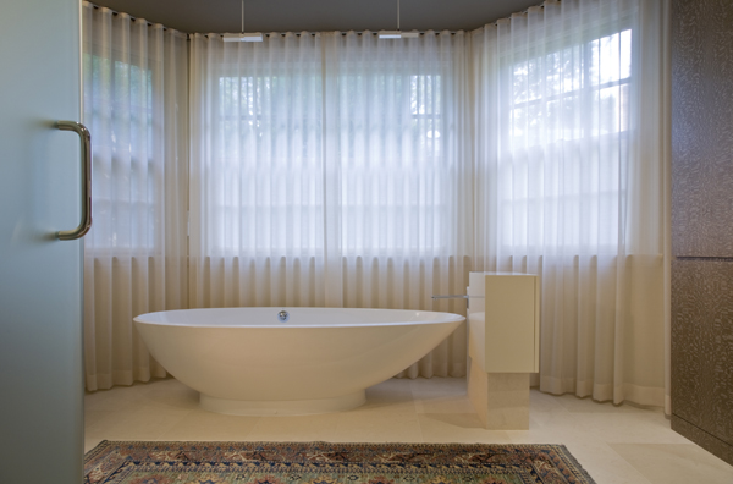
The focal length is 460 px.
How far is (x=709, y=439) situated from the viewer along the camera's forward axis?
7.13 ft

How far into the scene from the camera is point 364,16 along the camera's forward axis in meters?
3.35

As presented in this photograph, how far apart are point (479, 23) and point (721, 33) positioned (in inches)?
67.9

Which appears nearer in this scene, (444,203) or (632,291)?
(632,291)

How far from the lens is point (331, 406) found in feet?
9.02

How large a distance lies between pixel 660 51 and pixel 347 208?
2.24 meters

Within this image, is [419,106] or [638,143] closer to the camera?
[638,143]

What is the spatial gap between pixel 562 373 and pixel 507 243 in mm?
954

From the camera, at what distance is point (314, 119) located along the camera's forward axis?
359cm

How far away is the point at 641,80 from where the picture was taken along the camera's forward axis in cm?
282

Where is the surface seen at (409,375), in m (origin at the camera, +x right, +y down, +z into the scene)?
(0.33, 1.02, 3.53)

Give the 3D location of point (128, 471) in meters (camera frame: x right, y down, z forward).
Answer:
(-1.02, 0.99, 2.00)

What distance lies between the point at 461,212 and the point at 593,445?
1790 mm

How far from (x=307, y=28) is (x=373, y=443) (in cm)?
293

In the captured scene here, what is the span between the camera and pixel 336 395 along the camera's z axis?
8.91 feet

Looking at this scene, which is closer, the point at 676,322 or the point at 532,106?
the point at 676,322

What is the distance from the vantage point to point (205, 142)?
11.9ft

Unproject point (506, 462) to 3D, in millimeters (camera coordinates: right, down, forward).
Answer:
(630, 993, 2092)

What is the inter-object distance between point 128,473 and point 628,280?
2.92 meters

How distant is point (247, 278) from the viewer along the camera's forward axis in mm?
3602

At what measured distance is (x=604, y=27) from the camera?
9.73 ft

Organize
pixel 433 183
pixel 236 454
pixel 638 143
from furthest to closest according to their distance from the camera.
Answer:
pixel 433 183 > pixel 638 143 > pixel 236 454

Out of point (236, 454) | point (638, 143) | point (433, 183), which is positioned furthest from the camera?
point (433, 183)
